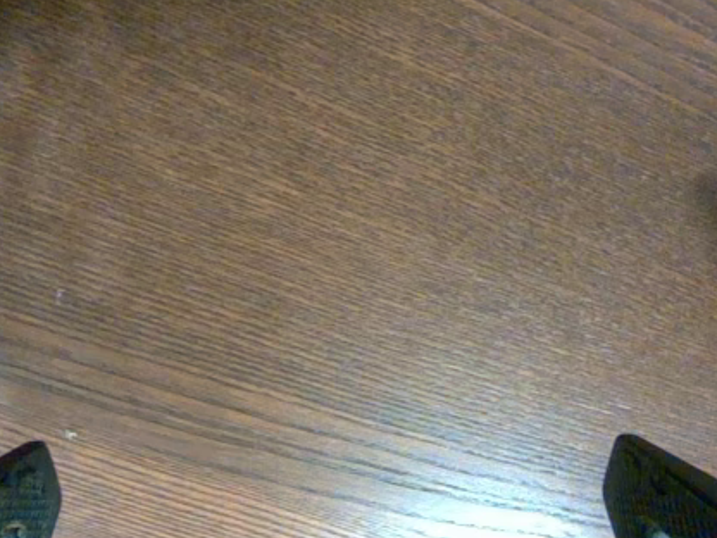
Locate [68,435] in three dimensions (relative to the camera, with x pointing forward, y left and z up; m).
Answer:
(0.180, 0.096, -0.055)

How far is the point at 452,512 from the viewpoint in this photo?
0.20 m

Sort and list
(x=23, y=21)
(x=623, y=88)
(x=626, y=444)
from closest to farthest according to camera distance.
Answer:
1. (x=626, y=444)
2. (x=23, y=21)
3. (x=623, y=88)

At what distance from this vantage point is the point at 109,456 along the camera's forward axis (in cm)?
18.2

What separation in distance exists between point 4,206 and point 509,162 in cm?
16.2

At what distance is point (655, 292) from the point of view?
0.20 m

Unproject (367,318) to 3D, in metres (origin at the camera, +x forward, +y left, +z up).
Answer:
(0.187, -0.003, -0.016)

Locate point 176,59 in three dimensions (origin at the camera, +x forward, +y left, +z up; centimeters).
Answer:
(17.1, 5.7, 6.5)

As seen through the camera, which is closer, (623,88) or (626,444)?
(626,444)

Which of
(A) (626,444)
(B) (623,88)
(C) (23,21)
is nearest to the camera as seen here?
(A) (626,444)

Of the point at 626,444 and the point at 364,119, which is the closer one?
the point at 626,444

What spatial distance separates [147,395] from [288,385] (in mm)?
47

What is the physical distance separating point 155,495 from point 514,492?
0.12 metres

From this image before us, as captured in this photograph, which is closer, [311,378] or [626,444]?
[626,444]

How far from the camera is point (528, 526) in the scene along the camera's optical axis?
0.665 ft

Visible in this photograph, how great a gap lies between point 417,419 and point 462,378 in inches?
0.83

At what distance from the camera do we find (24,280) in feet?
0.57

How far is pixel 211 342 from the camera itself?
0.598ft

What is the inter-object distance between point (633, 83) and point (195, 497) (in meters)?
0.20

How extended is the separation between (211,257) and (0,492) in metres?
0.11

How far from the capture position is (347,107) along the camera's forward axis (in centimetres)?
17.9

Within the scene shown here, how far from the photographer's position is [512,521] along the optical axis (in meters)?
0.20

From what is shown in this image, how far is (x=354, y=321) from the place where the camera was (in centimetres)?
18.7
